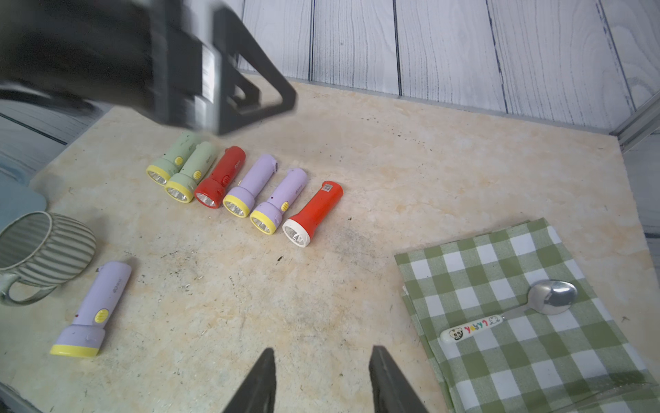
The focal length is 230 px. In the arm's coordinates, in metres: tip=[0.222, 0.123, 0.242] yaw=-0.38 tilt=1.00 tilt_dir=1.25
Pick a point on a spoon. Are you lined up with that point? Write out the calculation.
Spoon: at (550, 297)
Spot straight below the gripper: (342, 361)
Gap right in the image ≈ 0.253 m
Gap up in the image ≈ 0.065 m
Image right, in the arm's axes = (cos(yaw), sin(yaw)) = (cos(-0.38), sin(-0.38)) = (0.929, -0.371)
Image up, in the arm's axes = (-sin(yaw), cos(yaw)) = (0.371, 0.929)
Move = gap right × image right + gap up × image up = 0.253 × (0.929, -0.371) + 0.065 × (0.371, 0.929) = (0.259, -0.033) m
New position = tip + move = (0.222, 0.123) + (0.259, -0.033) = (0.481, 0.090) m
Length of the move = √(0.259² + (-0.033)²) = 0.261 m
Lined up (within 0.02 m)? 0.261 ≥ 0.02, so no
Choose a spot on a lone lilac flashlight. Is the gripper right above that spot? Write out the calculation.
Lone lilac flashlight: at (103, 304)
Spot straight below the gripper: (342, 361)
Gap right in the image ≈ -0.331 m
Gap up in the image ≈ 0.061 m
Image right, in the arm's axes = (cos(yaw), sin(yaw)) = (cos(-0.38), sin(-0.38)) = (0.929, -0.371)
Image up, in the arm's axes = (-sin(yaw), cos(yaw)) = (0.371, 0.929)
Move = gap right × image right + gap up × image up = -0.331 × (0.929, -0.371) + 0.061 × (0.371, 0.929) = (-0.285, 0.179) m
New position = tip + move = (0.222, 0.123) + (-0.285, 0.179) = (-0.063, 0.302) m
Length of the move = √((-0.285)² + 0.179²) = 0.337 m
Lined up (within 0.02 m)? 0.337 ≥ 0.02, so no
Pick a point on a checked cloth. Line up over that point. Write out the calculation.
Checked cloth: at (500, 257)
Spot straight below the gripper: (342, 361)
Gap right in the image ≈ 0.218 m
Gap up in the image ≈ 0.117 m
Image right, in the arm's axes = (cos(yaw), sin(yaw)) = (cos(-0.38), sin(-0.38)) = (0.929, -0.371)
Image up, in the arm's axes = (-sin(yaw), cos(yaw)) = (0.371, 0.929)
Move = gap right × image right + gap up × image up = 0.218 × (0.929, -0.371) + 0.117 × (0.371, 0.929) = (0.246, 0.028) m
New position = tip + move = (0.222, 0.123) + (0.246, 0.028) = (0.468, 0.151) m
Length of the move = √(0.246² + 0.028²) = 0.248 m
Lined up before moving (within 0.02 m)? 0.248 ≥ 0.02, so no
